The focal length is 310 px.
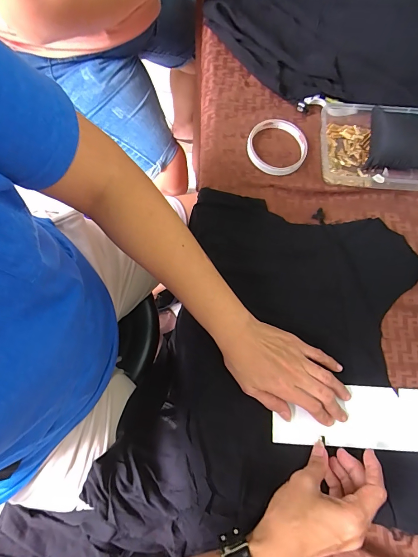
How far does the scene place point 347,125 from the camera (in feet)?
1.51

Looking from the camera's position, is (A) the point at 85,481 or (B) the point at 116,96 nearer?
(A) the point at 85,481

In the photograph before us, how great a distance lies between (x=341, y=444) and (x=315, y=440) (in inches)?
1.25

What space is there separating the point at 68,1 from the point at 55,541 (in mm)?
745

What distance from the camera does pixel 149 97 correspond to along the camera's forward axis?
661 millimetres

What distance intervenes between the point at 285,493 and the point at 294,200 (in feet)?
1.16

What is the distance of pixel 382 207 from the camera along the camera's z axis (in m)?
0.46

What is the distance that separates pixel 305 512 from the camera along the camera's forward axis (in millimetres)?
291

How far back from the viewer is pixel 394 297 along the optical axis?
16.63 inches

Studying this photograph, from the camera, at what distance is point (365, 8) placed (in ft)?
1.53

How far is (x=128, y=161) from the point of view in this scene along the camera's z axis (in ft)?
1.04

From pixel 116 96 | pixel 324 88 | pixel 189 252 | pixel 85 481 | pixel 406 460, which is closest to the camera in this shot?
pixel 189 252

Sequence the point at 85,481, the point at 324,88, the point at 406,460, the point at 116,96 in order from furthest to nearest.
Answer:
the point at 116,96
the point at 324,88
the point at 85,481
the point at 406,460

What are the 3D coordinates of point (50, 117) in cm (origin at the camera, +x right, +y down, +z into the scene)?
(-12.2, -12.4, 23.9)

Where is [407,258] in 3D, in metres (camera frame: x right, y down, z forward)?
(0.279, -0.028, 0.437)

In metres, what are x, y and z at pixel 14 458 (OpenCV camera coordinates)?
(-0.208, 0.193, 0.333)

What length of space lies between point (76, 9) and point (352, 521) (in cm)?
68.3

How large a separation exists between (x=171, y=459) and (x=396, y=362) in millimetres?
333

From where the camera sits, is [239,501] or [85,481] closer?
[239,501]

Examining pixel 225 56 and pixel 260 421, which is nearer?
pixel 260 421

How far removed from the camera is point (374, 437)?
1.242ft

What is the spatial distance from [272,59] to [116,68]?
30.9 cm

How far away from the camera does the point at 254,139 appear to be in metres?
0.45
